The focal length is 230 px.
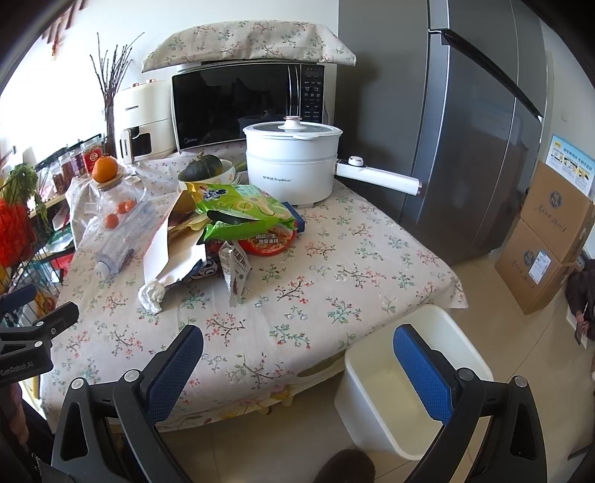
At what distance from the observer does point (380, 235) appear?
450mm

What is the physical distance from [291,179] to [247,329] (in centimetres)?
32.6

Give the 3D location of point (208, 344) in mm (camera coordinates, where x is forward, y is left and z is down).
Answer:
(260, 115, 106)

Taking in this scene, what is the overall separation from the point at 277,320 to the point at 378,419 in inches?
7.61

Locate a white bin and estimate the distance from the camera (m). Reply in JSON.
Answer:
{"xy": [385, 391], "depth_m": 0.387}

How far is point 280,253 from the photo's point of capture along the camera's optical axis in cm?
40.0

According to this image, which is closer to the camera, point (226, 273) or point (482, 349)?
point (226, 273)

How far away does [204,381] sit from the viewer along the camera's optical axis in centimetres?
22.1

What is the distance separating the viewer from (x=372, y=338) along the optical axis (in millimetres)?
332

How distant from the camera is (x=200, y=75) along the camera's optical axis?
0.424 metres

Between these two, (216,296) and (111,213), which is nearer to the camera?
(216,296)

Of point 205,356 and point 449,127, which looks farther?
point 449,127

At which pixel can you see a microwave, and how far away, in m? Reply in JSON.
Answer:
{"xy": [245, 104], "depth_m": 0.535}

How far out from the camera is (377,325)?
11.51 inches

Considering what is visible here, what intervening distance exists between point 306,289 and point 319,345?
0.306 feet

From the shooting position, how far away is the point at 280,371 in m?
0.249

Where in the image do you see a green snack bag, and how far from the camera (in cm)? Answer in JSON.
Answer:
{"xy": [242, 212], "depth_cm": 33.3}

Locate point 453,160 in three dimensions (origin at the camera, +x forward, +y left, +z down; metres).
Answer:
(0.459, -0.406, -0.266)

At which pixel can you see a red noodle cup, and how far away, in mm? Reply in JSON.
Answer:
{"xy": [269, 243], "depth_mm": 391}

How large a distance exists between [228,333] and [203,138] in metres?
0.563

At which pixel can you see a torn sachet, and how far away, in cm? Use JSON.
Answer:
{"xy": [235, 271], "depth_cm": 32.0}

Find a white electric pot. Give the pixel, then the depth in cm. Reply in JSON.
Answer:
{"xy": [294, 164], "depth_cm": 44.3}

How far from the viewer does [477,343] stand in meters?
0.560
